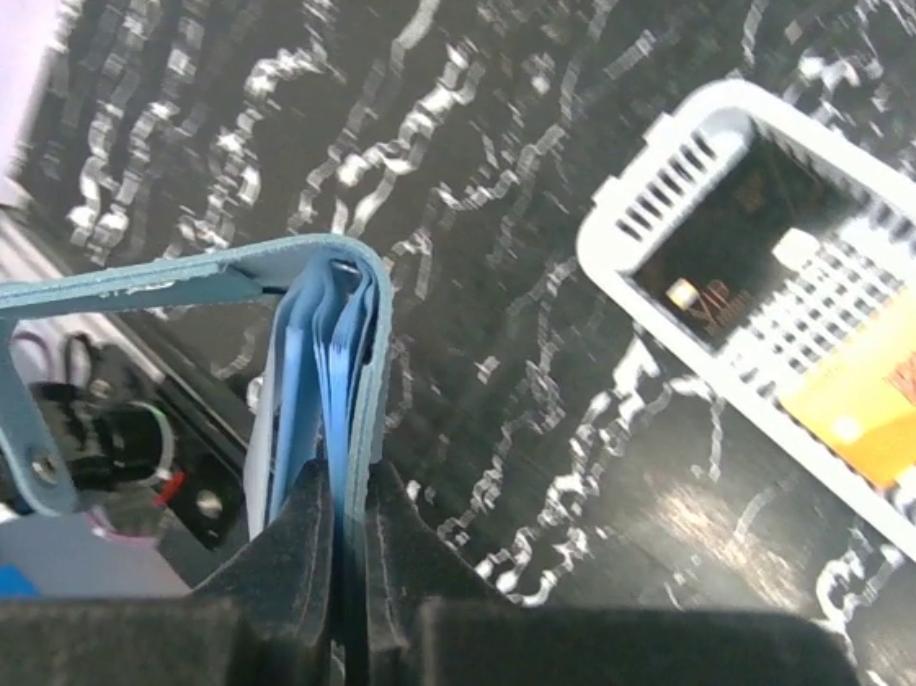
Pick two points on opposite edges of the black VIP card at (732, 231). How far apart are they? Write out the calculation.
Real size ≈ 5.2 cm
Edges: (701, 202), (784, 278)
Size in pixels = √((784 − 701)² + (278 − 202)²) = 113 px
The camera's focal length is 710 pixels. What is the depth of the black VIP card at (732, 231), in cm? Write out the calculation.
Depth = focal length × real size / size in pixels = 710 × 5.2 / 113 = 32.7 cm
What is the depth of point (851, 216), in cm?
31.1
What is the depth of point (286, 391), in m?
0.12
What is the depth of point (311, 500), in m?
0.12
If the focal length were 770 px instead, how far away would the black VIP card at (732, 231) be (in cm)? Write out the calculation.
Depth = focal length × real size / size in pixels = 770 × 5.2 / 113 = 35.4 cm
